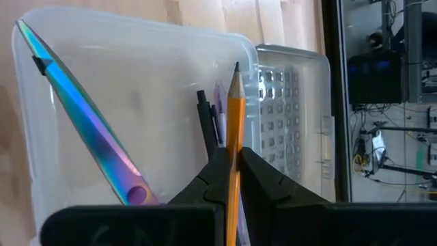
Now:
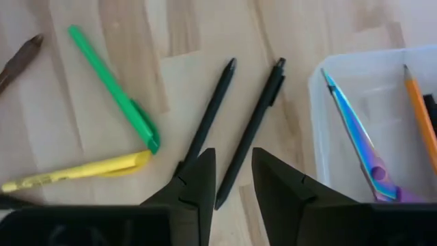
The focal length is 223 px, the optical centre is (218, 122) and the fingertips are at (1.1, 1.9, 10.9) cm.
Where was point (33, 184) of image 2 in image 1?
out of view
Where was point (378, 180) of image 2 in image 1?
[136, 203]
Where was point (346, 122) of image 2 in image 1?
[77, 126]
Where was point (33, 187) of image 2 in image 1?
out of view
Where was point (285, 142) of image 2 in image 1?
out of view
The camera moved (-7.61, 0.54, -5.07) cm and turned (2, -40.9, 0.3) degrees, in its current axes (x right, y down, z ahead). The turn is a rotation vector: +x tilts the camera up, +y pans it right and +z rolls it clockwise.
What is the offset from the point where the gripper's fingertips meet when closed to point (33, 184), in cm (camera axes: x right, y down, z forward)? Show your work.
In image 1: out of view, so can't triangulate
Depth by eye: about 19.7 cm
Right of the camera: about -16.5 cm
Down from the camera: about 5.5 cm
From the fingertips = (right, down, depth) - fingertips = (-16.5, 5.5, 19.7) - (1.1, 1.9, 10.9) = (-17.6, 3.6, 8.8) cm
Would closing now pinch that exact spot? no
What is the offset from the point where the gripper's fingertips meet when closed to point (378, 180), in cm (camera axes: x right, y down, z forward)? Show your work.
In image 1: (136, 203)
Lens distortion: small
Without the rotation = (136, 203) rotated by (-2, 40.9, -0.3) degrees = (303, 213)
Disparity in x = 303 - 378 = -75 px
Pixels from centre = 303 - 218 = 85 px
Depth = (focal length * move right - pixels from centre * move ahead) / disparity = (223 * (-7.61) - 85 * (-5.07)) / (-75) = (-1697.03 - (-430.95)) / (-75) = -1266.08 / (-75) = 16.9 cm
Right of the camera: about 12.3 cm
Down from the camera: about 4.4 cm
From the fingertips = (right, down, depth) - fingertips = (12.3, 4.4, 16.9) - (1.1, 1.9, 10.9) = (11.2, 2.5, 6.0) cm
Would closing now pinch that exact spot? no
